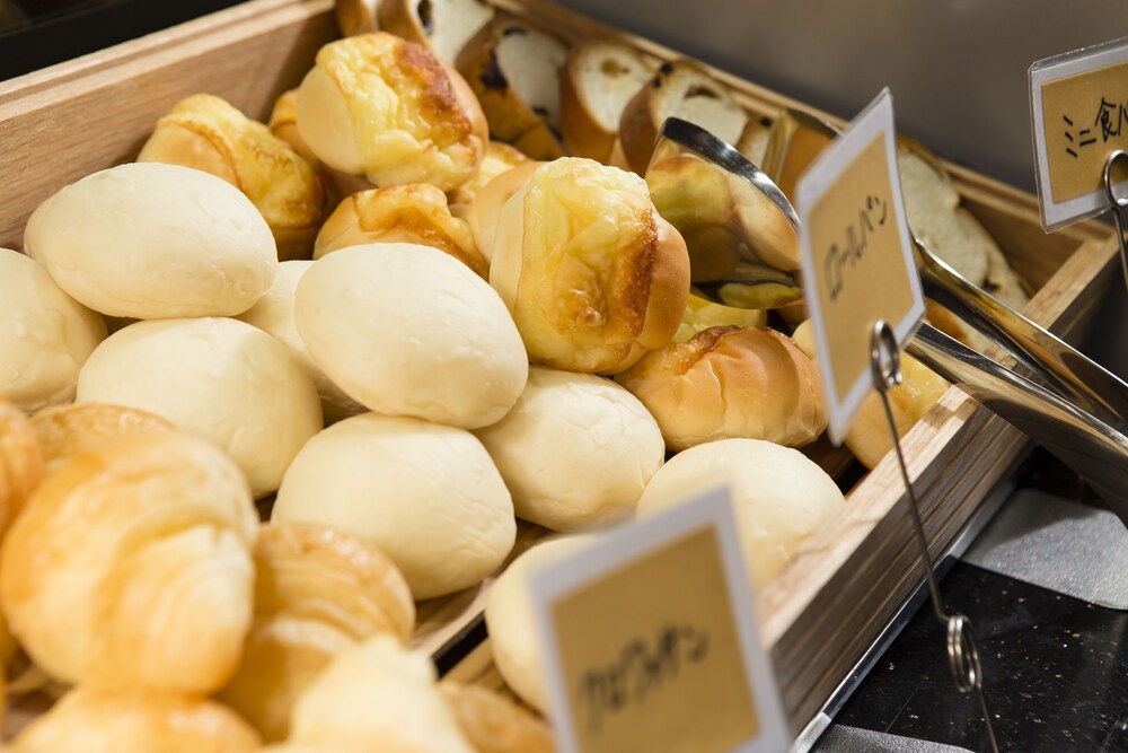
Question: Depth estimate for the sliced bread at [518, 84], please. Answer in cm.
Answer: 71.1 centimetres.

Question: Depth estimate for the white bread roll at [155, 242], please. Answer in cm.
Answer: 48.3 centimetres.

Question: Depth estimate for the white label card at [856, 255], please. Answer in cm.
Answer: 42.8 centimetres.

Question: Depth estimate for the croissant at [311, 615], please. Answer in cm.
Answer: 40.4 centimetres.

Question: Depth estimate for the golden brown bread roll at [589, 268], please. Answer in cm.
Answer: 51.2 centimetres.

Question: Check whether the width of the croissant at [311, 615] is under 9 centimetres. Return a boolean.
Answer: True

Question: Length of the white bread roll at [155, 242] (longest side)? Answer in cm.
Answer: 7.7 centimetres.

